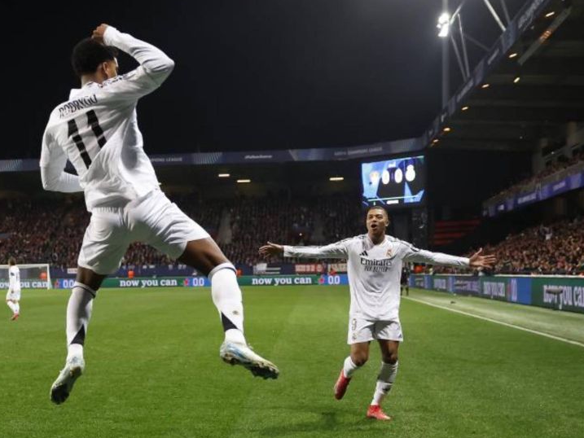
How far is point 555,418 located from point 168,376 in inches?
206

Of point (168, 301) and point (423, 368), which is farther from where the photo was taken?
point (168, 301)

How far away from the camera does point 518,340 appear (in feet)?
46.0

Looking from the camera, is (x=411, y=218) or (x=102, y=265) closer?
(x=102, y=265)

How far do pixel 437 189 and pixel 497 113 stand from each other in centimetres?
991

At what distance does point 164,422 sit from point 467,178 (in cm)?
4739

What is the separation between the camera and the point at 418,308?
81.0ft

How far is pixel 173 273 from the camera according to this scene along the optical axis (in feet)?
177

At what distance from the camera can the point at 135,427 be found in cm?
645

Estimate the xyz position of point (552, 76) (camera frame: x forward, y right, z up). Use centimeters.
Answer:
(3530, 1383, 756)

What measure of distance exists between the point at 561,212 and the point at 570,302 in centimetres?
2245

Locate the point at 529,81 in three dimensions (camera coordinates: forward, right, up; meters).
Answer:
(36.15, 12.95, 7.49)

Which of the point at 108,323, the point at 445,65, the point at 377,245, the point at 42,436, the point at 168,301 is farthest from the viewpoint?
the point at 445,65

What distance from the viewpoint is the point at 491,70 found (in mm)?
33426

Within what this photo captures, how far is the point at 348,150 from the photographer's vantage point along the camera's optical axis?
54776mm

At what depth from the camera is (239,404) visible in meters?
7.65

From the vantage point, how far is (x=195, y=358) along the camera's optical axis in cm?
1133

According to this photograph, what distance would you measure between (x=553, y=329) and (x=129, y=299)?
21.7m

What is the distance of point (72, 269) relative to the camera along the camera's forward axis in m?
53.0

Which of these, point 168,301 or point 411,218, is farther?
point 411,218

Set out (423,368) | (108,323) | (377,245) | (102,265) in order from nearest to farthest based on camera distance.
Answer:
(102,265) → (377,245) → (423,368) → (108,323)

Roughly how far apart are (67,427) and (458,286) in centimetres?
3145

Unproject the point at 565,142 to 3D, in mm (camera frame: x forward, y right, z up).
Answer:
(44140, 18147, 5059)
